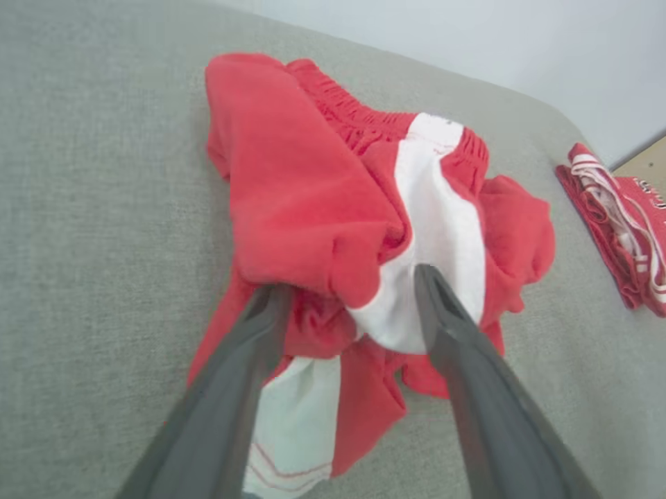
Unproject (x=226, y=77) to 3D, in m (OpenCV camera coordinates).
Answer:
(-0.046, -0.075, 0.150)

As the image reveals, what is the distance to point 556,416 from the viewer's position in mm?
215

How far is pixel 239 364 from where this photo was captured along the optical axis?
7.2 centimetres

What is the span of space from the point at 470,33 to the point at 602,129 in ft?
1.981

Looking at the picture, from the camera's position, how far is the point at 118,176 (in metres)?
0.160

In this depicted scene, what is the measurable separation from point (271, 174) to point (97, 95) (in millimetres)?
130

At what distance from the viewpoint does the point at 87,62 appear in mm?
188

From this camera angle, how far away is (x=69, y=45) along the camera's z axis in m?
0.190

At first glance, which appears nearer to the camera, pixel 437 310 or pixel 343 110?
pixel 437 310

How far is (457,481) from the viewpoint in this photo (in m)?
0.164

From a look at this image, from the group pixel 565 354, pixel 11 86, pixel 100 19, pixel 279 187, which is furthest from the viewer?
pixel 565 354

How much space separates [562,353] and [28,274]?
12.66 inches

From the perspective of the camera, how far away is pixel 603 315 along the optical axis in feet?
0.956

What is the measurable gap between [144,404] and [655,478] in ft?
1.187

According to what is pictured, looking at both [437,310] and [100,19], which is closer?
[437,310]

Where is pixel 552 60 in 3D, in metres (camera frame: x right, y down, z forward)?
(0.436, -0.376, 0.653)

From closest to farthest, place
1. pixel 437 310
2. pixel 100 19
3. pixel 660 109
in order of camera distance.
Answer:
pixel 437 310, pixel 100 19, pixel 660 109

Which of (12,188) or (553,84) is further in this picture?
(553,84)

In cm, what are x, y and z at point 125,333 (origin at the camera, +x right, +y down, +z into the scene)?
(-8.1, 3.3, 13.1)

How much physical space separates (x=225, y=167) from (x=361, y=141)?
76 millimetres

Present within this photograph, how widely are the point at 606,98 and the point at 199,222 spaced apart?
1.020 metres

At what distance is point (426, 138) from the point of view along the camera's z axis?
15.6cm

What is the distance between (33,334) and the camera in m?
0.118
